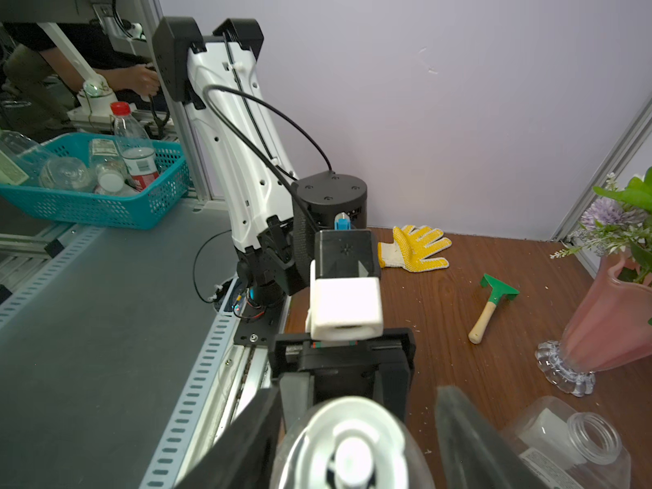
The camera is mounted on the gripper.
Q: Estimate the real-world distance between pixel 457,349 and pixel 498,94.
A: around 49.3 centimeters
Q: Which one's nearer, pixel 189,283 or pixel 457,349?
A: pixel 457,349
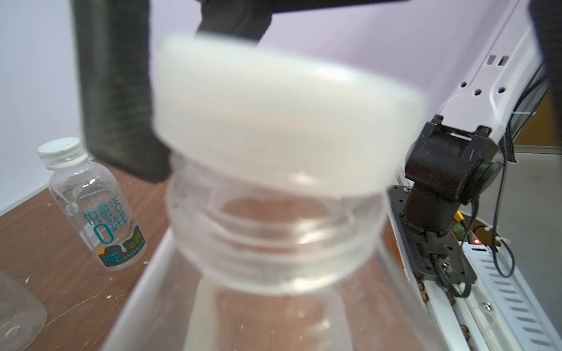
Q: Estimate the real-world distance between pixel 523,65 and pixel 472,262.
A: around 21.7 centimeters
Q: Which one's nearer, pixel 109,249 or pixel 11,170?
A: pixel 109,249
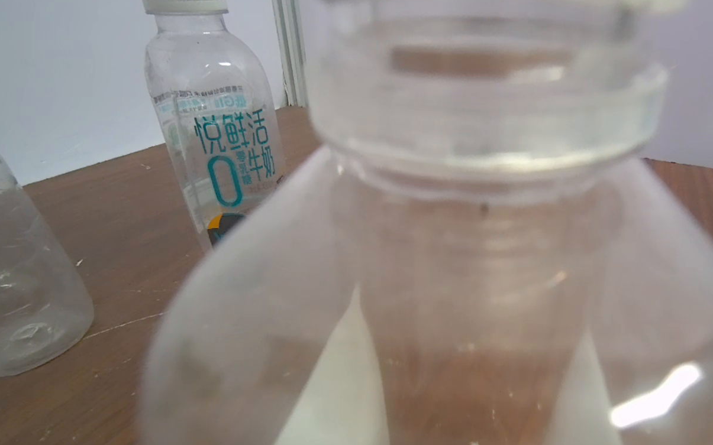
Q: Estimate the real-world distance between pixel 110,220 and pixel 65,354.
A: around 16.6 centimeters
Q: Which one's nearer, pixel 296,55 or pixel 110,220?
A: pixel 110,220
